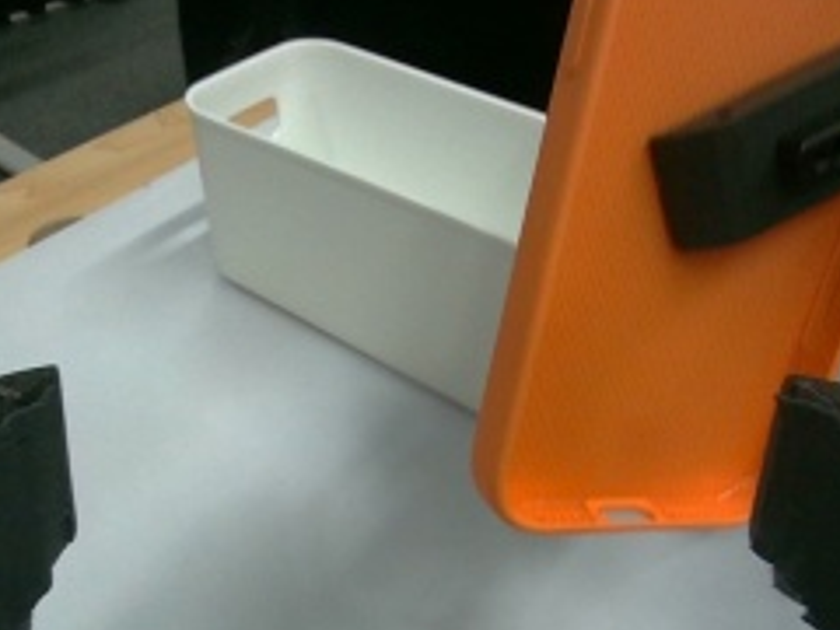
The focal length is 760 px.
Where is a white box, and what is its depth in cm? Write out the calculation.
Position in the image: (376, 145)
Opposite edges: (307, 321), (397, 63)
Apparent size = √((397 − 307)² + (321 − 63)²) = 273 px
True size ≈ 13.0 cm
Distance from the camera = focal length × true size ÷ apparent size = 760 × 13.0 ÷ 273 = 36.2 cm
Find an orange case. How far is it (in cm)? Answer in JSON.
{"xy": [656, 334], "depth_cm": 14.5}
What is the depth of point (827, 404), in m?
0.080
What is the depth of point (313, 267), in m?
0.334
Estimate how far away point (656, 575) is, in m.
0.279
